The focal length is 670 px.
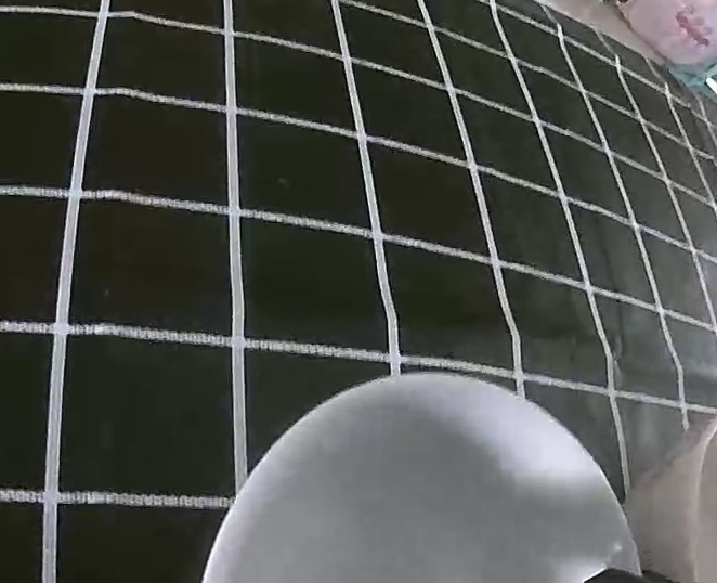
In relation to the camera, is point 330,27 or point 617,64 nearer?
point 330,27

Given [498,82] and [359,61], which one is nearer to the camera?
[359,61]

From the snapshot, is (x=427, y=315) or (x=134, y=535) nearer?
(x=134, y=535)

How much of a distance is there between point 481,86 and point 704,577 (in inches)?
9.39

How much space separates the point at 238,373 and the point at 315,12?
189mm

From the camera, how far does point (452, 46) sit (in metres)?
0.328

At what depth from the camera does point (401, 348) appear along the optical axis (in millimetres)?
219

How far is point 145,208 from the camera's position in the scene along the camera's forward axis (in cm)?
20.3

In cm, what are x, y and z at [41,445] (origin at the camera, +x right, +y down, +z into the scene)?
(-8.2, 3.8, 15.4)

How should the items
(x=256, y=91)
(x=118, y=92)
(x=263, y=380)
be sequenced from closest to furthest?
(x=263, y=380)
(x=118, y=92)
(x=256, y=91)

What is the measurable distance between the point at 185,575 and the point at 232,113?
163mm

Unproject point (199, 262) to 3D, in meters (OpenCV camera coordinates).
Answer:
(-0.048, -0.010, 0.201)

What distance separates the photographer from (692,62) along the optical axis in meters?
1.627

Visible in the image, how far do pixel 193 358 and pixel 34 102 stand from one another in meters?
0.110

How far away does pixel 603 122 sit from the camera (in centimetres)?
36.4

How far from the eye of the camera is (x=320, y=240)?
0.742ft

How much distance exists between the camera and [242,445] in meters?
0.179

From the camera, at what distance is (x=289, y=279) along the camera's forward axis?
0.213 meters

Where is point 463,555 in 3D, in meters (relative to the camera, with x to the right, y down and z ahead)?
(0.028, 0.065, 0.158)

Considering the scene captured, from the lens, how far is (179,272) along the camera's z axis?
0.645 ft

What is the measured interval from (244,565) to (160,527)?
0.155 feet

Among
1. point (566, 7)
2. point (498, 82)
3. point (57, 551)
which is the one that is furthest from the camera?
point (566, 7)

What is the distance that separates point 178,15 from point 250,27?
3.1 centimetres
